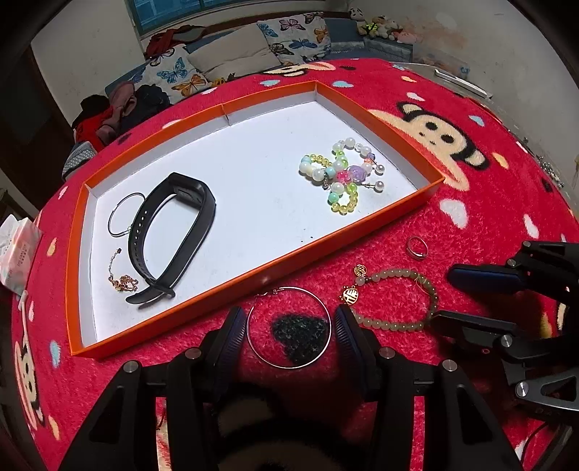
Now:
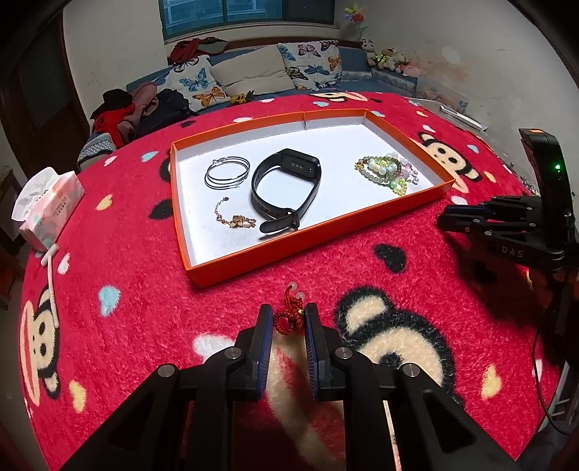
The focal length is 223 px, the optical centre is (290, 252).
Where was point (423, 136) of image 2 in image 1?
[406, 107]
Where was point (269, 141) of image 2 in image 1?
[181, 152]
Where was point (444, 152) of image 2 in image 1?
[435, 128]
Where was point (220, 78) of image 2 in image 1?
[199, 64]
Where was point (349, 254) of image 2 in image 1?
hidden
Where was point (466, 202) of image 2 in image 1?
[464, 208]
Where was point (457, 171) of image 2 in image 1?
[453, 155]
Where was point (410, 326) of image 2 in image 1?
[306, 441]
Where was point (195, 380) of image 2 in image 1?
on the gripper
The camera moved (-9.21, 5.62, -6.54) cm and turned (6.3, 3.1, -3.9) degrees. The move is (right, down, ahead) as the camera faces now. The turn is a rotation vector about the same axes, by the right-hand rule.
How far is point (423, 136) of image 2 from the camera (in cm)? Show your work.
Match in image 1: (406, 107)
Lens distortion: too large to triangulate
Depth: about 31.3 cm
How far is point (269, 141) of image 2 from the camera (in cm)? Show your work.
Match in image 1: (181, 152)
Lens distortion: too large to triangulate
Depth: about 26.8 cm
